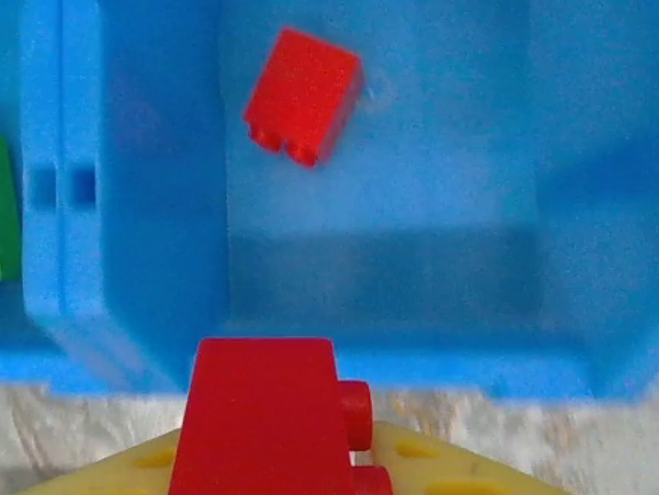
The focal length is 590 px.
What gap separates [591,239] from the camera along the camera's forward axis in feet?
0.608

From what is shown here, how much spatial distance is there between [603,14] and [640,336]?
88mm

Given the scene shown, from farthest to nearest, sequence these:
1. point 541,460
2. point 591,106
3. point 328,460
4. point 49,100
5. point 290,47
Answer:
point 541,460, point 290,47, point 591,106, point 49,100, point 328,460

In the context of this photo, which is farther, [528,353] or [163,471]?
[528,353]

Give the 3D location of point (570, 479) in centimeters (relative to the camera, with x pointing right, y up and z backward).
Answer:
(9.3, -9.0, -24.0)

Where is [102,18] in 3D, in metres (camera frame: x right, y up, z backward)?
(-0.059, 0.059, -0.147)

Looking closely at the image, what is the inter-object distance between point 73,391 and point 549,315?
6.92 inches

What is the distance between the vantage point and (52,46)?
0.143 meters

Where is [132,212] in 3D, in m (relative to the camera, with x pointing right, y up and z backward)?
(-0.056, 0.010, -0.162)

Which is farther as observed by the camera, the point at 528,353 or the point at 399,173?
the point at 399,173

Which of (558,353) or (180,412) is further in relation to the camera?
(180,412)

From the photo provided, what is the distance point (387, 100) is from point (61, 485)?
0.203 meters

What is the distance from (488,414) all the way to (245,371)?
0.183 meters

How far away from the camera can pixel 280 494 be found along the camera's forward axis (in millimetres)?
62

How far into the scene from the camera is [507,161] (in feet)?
0.785

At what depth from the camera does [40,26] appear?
0.471 feet

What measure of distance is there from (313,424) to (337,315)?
0.172 metres

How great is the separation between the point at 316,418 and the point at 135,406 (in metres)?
0.208

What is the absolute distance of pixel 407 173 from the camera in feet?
0.797

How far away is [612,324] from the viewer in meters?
0.171

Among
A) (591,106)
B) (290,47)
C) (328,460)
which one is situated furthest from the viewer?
(290,47)

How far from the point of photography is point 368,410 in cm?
8.4

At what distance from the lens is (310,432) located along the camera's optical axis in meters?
0.071
